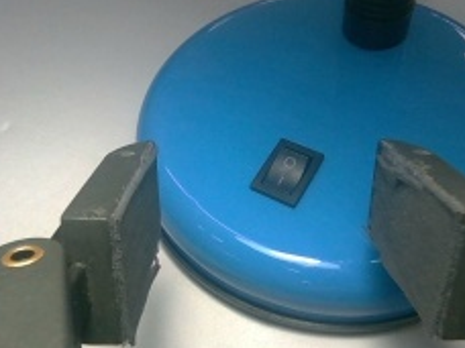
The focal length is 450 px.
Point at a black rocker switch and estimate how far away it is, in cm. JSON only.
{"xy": [286, 171], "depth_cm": 13.4}
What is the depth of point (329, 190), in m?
0.132
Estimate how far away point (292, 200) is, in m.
0.130
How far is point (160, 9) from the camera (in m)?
0.229
